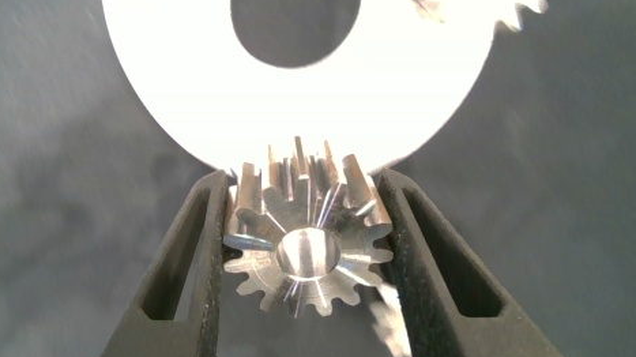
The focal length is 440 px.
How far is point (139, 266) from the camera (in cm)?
20.5
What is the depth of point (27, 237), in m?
0.203
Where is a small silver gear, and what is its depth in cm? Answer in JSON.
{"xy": [307, 222], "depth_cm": 10.2}
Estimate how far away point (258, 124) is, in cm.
17.5
